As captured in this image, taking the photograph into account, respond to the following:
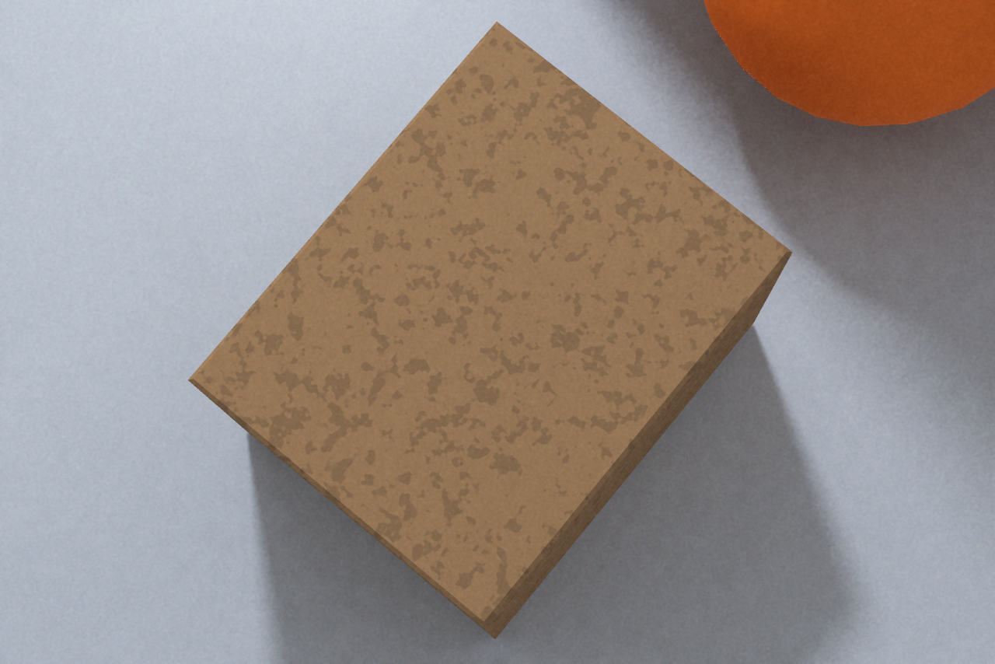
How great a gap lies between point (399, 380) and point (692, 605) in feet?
0.312

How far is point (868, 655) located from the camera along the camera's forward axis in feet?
1.294

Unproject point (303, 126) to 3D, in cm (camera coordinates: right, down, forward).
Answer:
(-4.2, -4.5, 41.8)

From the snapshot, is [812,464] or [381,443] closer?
[381,443]

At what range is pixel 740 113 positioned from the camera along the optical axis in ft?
1.366

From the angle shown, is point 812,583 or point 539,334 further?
point 812,583

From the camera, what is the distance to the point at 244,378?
1.113 ft

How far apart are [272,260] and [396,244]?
3.00 inches

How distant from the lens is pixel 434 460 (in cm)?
33.6

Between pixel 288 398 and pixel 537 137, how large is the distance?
65 millimetres

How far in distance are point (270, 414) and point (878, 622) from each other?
139 mm

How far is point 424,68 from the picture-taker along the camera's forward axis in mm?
420

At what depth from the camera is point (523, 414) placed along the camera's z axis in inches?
13.26

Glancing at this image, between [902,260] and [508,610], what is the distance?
0.118 meters

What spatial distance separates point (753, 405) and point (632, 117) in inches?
2.67

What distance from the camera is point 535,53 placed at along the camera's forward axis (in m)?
0.350

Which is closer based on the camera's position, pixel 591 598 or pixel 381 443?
pixel 381 443

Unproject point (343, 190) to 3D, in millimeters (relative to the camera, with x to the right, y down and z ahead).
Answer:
(-33, -31, 415)

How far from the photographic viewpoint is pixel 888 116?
0.379 metres

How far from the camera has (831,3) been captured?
0.358m

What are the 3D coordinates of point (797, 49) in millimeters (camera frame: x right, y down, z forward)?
(57, -54, 367)
